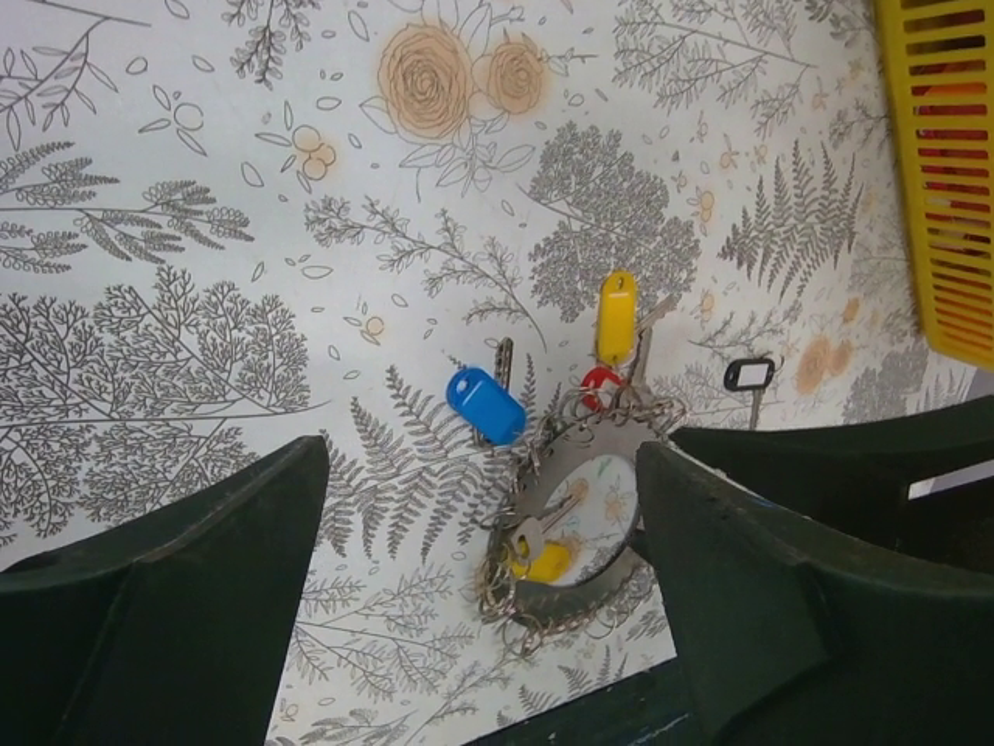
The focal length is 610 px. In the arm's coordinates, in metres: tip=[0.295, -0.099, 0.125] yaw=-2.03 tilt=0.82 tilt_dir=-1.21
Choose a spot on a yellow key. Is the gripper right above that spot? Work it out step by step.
Yellow key: at (618, 294)
Going straight down, the gripper lands at: (317, 356)
Error right in the picture ≈ 0.155 m
Error up in the picture ≈ 0.010 m
Picture right, in the arm's axes = (cos(yaw), sin(yaw)) = (cos(-2.03), sin(-2.03)) = (-0.443, -0.896)
Picture up, in the arm's axes = (-sin(yaw), cos(yaw)) = (0.896, -0.443)
Move = error right × picture right + error up × picture up = 0.155 × (-0.443, -0.896) + 0.010 × (0.896, -0.443) = (-0.060, -0.143) m
Goal = tip + move = (0.295, -0.099) + (-0.060, -0.143) = (0.235, -0.242) m
Distance to move = √((-0.060)² + (-0.143)²) = 0.155 m
Lined up (within 0.02 m)? 0.155 ≥ 0.02, so no
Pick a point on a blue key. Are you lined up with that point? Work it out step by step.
Blue key: at (474, 395)
Going straight down, the gripper lands at: (317, 356)
Error right in the picture ≈ 0.068 m
Error up in the picture ≈ -0.028 m
Picture right, in the arm's axes = (cos(yaw), sin(yaw)) = (cos(-2.03), sin(-2.03)) = (-0.443, -0.896)
Picture up, in the arm's axes = (-sin(yaw), cos(yaw)) = (0.896, -0.443)
Move = error right × picture right + error up × picture up = 0.068 × (-0.443, -0.896) + (-0.028) × (0.896, -0.443) = (-0.055, -0.049) m
Goal = tip + move = (0.295, -0.099) + (-0.055, -0.049) = (0.240, -0.148) m
Distance to move = √((-0.055)² + (-0.049)²) = 0.074 m
Lined up (within 0.02 m)? 0.074 ≥ 0.02, so no
